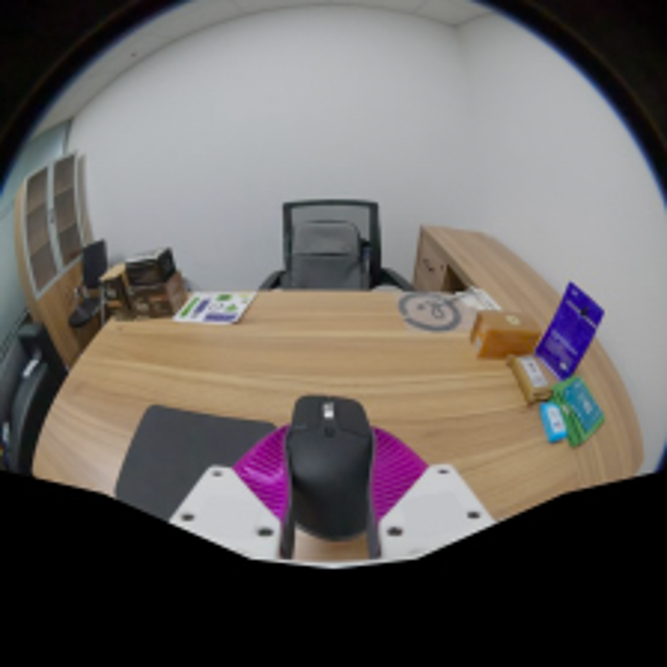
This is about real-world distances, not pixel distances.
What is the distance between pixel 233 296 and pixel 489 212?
1.489 metres

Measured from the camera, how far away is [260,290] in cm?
97.4

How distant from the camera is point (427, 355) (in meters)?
0.492

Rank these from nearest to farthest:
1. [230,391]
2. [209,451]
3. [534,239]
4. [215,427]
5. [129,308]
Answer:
[209,451]
[215,427]
[230,391]
[129,308]
[534,239]

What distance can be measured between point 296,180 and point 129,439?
1.640 m

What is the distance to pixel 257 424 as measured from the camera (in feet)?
1.207

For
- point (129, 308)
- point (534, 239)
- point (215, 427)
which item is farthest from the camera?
point (534, 239)

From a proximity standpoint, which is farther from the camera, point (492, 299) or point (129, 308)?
point (492, 299)

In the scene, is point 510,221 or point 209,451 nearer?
point 209,451

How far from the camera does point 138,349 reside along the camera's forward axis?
0.495 m

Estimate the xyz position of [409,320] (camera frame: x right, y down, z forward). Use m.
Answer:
(0.174, -0.029, 0.584)

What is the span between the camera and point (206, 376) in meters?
0.445

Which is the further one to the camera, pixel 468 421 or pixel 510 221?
pixel 510 221

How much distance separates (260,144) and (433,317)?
5.061ft

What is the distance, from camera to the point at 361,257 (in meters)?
1.036

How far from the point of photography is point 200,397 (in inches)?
15.90

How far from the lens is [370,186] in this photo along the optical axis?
4.837 ft

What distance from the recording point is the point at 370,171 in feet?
4.640

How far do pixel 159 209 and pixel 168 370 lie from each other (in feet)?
5.914

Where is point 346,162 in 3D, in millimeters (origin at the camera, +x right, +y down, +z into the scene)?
(81, -1069, 1384)

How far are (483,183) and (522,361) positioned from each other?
1414mm

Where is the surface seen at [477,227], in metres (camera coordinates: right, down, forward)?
(0.950, -0.691, 1.429)

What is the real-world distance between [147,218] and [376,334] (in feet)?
6.903
